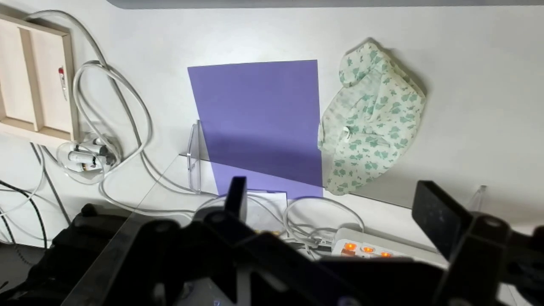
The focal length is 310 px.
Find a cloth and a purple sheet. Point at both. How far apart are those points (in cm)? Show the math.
Cloth: pixel (371, 118), depth ~ 56.5 cm
Purple sheet: pixel (256, 97), depth ~ 62.9 cm
Offset in the image plane ~ 21.8 cm
Depth offset = 62.9 - 56.5 = 6.4 cm
Distance = sqrt(offset in the image plane**2 + depth offset**2) = sqrt(21.8**2 + 6.4**2) = 22.7 cm
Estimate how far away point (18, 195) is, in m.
0.913
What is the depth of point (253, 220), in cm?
78.2
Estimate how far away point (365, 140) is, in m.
0.620
